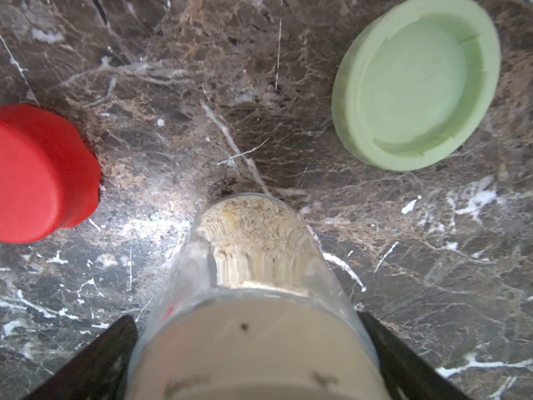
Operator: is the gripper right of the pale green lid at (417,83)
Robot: No
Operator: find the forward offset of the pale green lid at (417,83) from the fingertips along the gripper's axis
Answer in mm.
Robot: 74 millimeters
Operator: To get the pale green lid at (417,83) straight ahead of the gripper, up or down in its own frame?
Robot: Up
